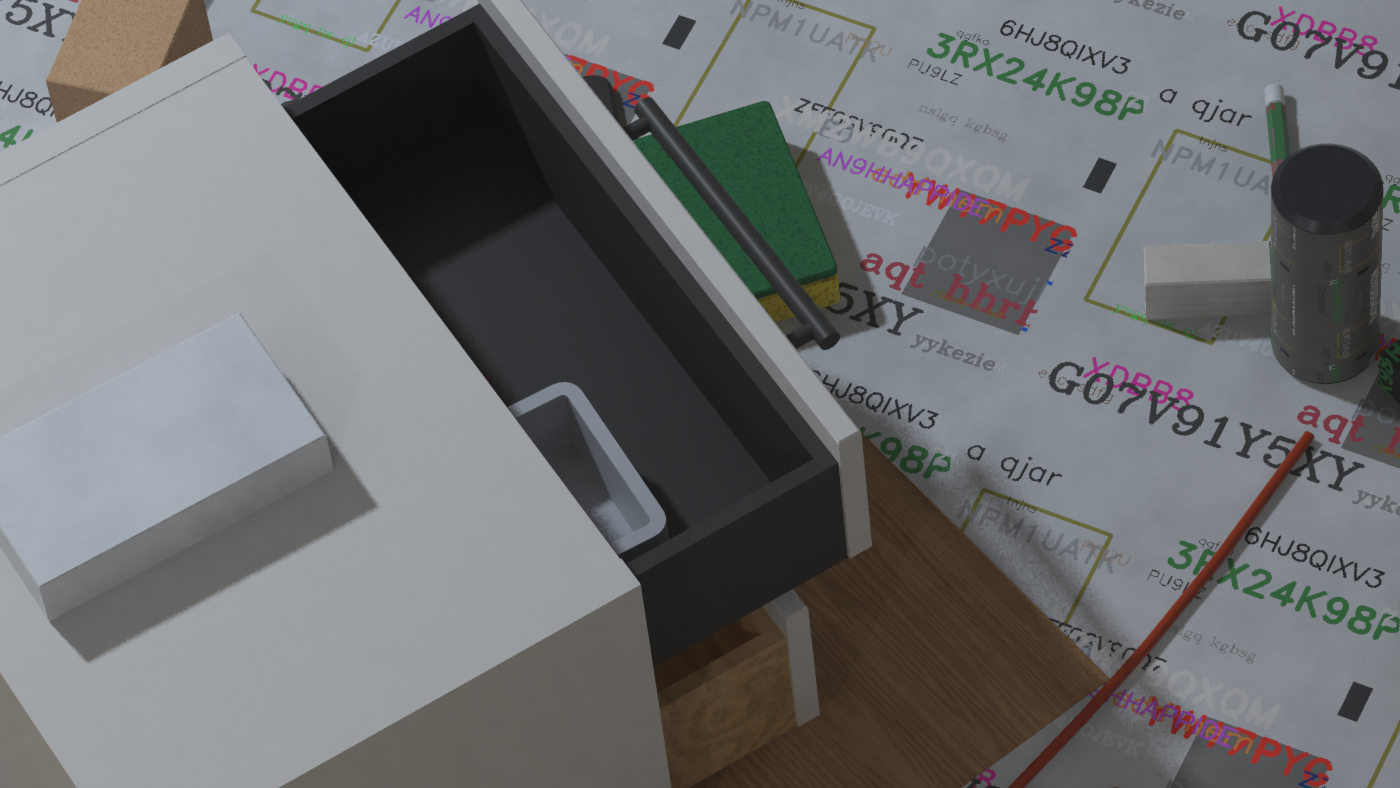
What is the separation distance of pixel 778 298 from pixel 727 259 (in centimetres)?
3.2

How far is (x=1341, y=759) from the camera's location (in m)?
2.994

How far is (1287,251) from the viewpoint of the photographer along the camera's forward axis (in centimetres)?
303.1

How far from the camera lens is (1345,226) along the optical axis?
3005mm

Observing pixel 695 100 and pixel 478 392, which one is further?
pixel 695 100

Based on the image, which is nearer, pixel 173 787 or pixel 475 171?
pixel 173 787

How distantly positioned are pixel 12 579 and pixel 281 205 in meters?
0.227

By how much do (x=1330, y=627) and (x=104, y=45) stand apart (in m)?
0.673

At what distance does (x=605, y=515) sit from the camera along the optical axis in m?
2.936

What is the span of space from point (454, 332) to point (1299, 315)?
409 mm

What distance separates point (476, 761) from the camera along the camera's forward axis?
2.813m

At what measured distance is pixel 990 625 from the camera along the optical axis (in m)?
3.049

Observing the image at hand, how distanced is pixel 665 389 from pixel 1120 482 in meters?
0.252

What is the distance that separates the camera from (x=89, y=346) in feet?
9.438

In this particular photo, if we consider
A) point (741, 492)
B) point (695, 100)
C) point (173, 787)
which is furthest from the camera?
point (695, 100)

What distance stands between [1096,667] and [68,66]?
594mm

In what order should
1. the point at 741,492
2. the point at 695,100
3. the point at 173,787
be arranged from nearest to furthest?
the point at 173,787
the point at 741,492
the point at 695,100

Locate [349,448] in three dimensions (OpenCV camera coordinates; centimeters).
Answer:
(-15.6, 2.4, 283.5)

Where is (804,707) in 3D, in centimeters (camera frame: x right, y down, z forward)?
(4.9, 14.7, 299.3)

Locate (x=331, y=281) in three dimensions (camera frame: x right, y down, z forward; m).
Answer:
(-0.167, -0.051, 2.887)

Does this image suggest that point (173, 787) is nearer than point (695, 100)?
Yes

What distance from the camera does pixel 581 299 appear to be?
3009mm

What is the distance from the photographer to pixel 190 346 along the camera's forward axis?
2.838 m
